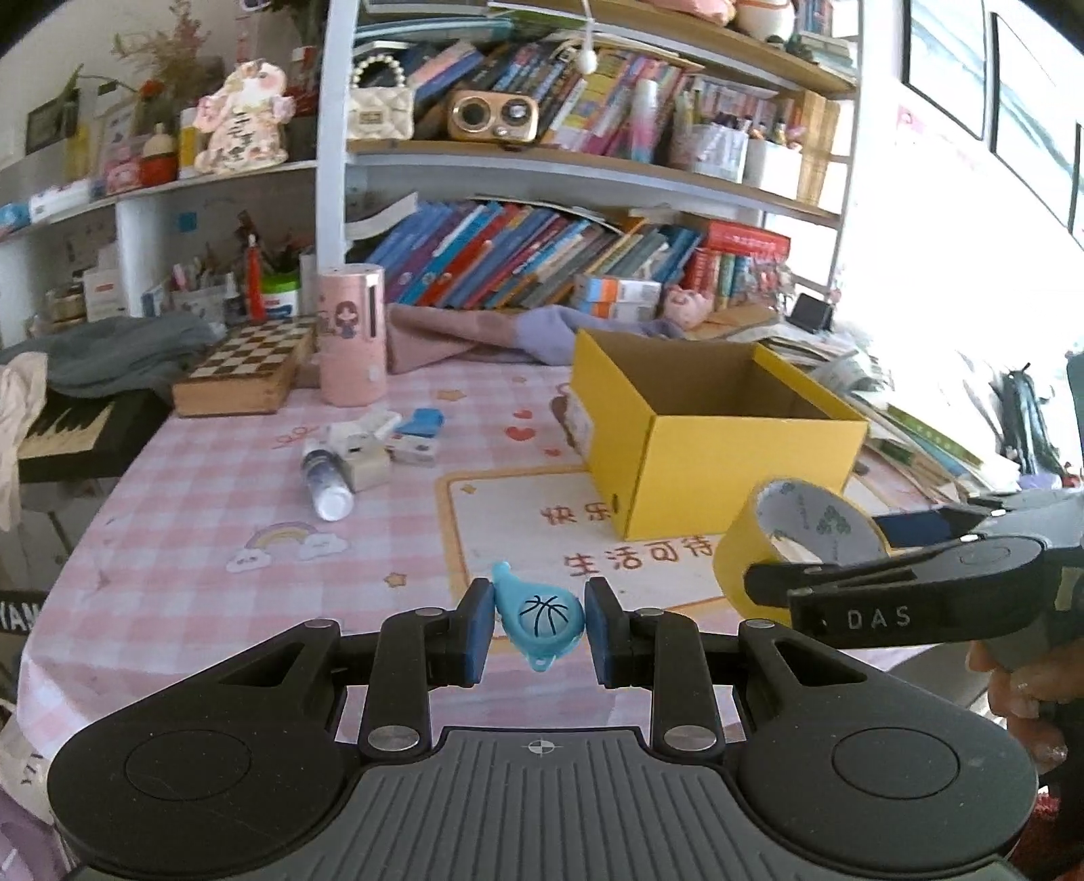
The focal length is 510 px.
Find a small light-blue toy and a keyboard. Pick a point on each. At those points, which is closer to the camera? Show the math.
Small light-blue toy: pixel (540, 616), depth ≈ 12.7 cm
Keyboard: pixel (114, 438), depth ≈ 44.4 cm
Depths: 12.7 < 44.4
Answer: small light-blue toy
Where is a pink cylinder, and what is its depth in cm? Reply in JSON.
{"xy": [351, 292], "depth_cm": 50.7}
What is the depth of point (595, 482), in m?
0.489
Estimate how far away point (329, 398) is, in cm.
57.5
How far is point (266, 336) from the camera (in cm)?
64.7
